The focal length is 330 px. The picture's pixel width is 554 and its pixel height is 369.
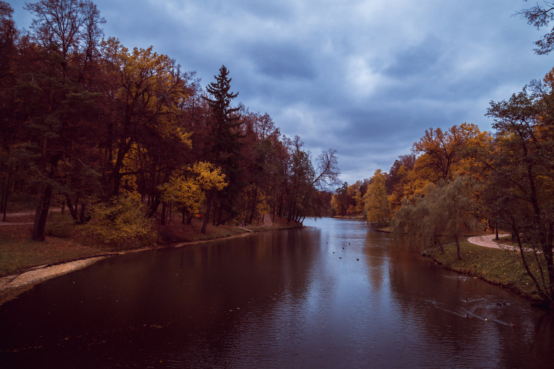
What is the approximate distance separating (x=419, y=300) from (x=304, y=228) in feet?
155

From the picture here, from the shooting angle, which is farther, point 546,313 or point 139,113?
point 139,113

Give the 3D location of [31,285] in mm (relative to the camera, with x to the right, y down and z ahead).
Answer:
(-10557, 4353, 14141)

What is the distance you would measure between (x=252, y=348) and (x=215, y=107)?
30667mm

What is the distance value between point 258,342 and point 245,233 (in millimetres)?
34788

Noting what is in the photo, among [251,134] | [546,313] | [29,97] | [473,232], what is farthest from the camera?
[251,134]

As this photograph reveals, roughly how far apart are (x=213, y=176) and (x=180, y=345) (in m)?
22.2

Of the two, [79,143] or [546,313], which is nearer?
[546,313]

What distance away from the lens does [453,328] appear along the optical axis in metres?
11.1

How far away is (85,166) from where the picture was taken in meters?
19.9

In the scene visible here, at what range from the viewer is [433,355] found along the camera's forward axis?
896 cm

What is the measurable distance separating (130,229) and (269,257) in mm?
10612

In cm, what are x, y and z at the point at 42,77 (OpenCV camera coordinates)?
(-1332, -610, 1872)

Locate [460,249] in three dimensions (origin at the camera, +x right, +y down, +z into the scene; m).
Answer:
(13.57, 4.83, 24.33)

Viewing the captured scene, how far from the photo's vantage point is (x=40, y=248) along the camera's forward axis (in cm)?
1920

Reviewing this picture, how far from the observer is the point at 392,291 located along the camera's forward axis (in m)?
16.0

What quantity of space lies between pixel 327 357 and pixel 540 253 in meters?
10.1

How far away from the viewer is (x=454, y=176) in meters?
32.6

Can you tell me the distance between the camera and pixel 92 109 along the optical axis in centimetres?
2091

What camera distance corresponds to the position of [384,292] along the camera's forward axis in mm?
15867

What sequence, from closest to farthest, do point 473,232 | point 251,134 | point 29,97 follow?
1. point 29,97
2. point 473,232
3. point 251,134

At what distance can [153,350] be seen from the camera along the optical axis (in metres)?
8.64
